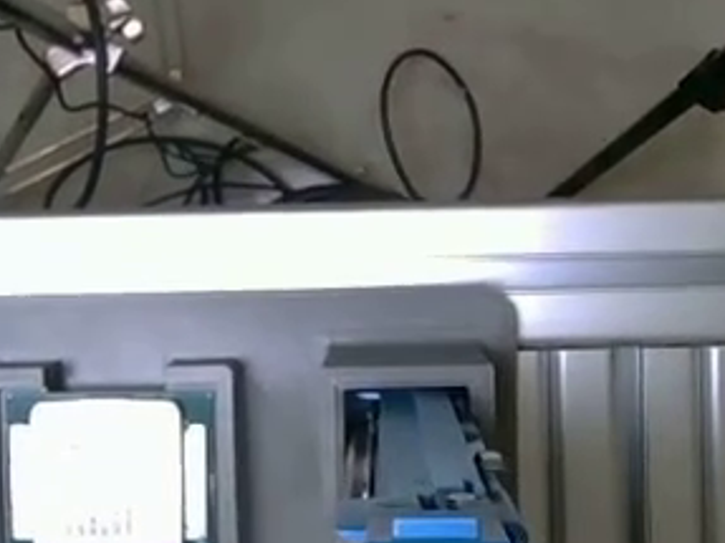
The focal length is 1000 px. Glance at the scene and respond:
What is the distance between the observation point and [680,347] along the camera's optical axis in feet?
0.857

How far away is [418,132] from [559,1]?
0.209 meters

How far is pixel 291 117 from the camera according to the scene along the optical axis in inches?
42.14

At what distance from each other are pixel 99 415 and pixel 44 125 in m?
0.776

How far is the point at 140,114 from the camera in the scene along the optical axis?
101.3cm

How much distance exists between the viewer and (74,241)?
10.32 inches

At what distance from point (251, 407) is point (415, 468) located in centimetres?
11.2

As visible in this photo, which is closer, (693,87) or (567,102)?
(693,87)

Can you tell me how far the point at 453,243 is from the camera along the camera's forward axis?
0.260 meters

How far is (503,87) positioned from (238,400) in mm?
862

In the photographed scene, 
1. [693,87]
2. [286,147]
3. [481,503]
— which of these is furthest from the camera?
[286,147]

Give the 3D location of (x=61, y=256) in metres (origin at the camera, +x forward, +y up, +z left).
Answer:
(0.262, 0.004, 0.079)

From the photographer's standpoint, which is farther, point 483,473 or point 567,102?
point 567,102

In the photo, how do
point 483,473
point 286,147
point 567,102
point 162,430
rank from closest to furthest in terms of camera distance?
point 483,473, point 162,430, point 286,147, point 567,102

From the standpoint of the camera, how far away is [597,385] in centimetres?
26.1

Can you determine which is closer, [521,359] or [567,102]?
[521,359]

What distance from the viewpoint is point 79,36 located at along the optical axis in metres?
0.689

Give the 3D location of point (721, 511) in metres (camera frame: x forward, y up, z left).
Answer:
(0.262, -0.063, -0.094)

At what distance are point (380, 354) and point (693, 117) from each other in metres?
0.917

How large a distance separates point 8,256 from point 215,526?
0.089 m

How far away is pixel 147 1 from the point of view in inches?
42.21

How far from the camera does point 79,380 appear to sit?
0.257 metres

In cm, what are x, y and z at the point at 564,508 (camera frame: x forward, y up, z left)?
(26.3, -6.2, -5.3)
